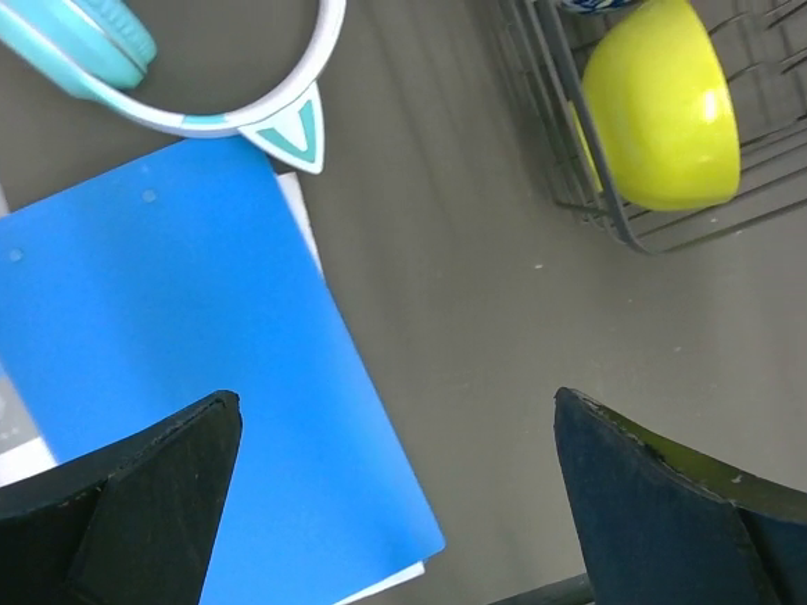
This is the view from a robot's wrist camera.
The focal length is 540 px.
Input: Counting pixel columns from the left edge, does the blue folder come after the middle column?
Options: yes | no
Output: no
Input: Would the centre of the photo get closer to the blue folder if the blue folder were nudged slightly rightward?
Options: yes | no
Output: yes
